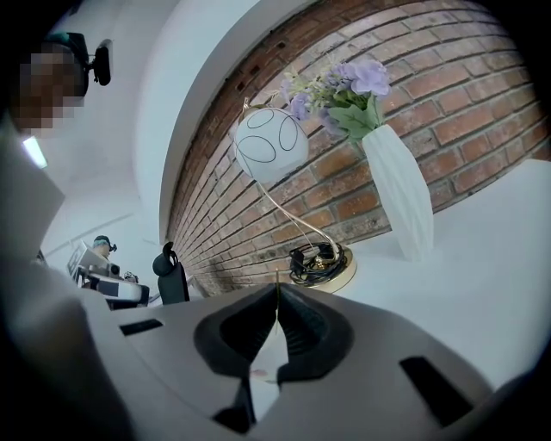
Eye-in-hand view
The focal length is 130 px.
What's the z-distance of the spot at pixel (238, 295) from the camera?
[A] 7.9 in
[B] 4.8 in
[C] 12.8 in
[D] 3.0 in
D
From where this photo was taken, how far away is the spot at pixel (229, 210)?
[A] 22.5 in
[B] 10.7 in
A
Is it more than 50 in from the camera to the spot at pixel (253, 283)?
[A] Yes
[B] No
B
For this image, determine the depth of the spot at pixel (208, 246).
[A] 63.4 in
[B] 120.8 in
[C] 33.3 in
C
Please determine how far apart the spot at pixel (253, 283) and the spot at pixel (238, 295) are.
[A] 59.9 in
[B] 27.5 in
[C] 40.6 in
[D] 18.7 in
B
The spot at pixel (230, 180) or the spot at pixel (199, 220): which one is farther away from the camera?
[A] the spot at pixel (199, 220)
[B] the spot at pixel (230, 180)
A
Tell me the distance between the camera and the spot at pixel (362, 220).
[A] 3.7 in
[B] 11.8 in
[C] 8.0 in
[D] 5.4 in
B
